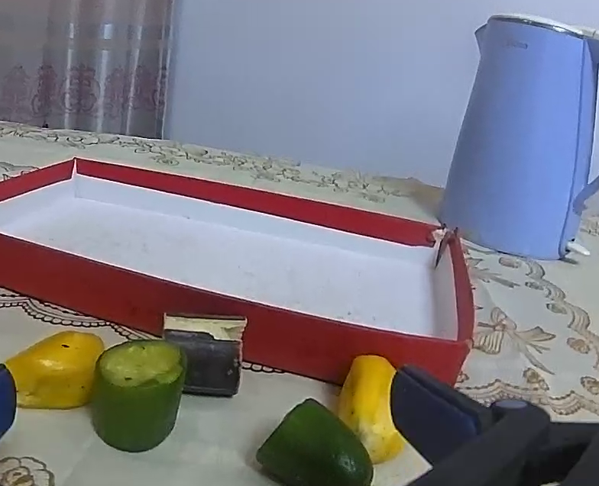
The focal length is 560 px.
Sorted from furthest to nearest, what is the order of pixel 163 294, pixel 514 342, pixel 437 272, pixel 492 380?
pixel 437 272 → pixel 514 342 → pixel 492 380 → pixel 163 294

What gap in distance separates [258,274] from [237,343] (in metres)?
0.14

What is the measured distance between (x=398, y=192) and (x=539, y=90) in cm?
23.2

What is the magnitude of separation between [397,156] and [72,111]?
2.529 ft

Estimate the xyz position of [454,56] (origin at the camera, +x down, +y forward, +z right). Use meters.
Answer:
(-0.390, 1.142, 0.340)

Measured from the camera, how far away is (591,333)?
14.41 inches

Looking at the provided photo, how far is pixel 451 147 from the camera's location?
119.5 centimetres

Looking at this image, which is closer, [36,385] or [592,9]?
[36,385]

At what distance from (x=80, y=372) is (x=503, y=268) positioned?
37.9cm

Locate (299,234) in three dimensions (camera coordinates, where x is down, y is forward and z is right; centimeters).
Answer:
(-0.6, 43.2, 0.0)

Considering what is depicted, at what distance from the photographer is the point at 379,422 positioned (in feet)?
0.69

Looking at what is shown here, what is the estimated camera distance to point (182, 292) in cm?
25.7

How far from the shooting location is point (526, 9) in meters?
1.01

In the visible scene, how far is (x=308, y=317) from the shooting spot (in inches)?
9.86

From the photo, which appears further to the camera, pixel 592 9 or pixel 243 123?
pixel 243 123

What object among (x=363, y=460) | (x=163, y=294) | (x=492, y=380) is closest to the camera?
(x=363, y=460)

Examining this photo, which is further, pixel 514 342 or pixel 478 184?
pixel 478 184

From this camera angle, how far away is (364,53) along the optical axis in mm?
1228

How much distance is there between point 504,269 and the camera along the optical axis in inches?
18.53

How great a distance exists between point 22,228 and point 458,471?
0.37 metres

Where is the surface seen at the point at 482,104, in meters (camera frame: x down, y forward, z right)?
(-0.134, 0.534, 0.185)

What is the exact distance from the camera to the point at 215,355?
225 mm

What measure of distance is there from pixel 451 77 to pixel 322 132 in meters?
0.33
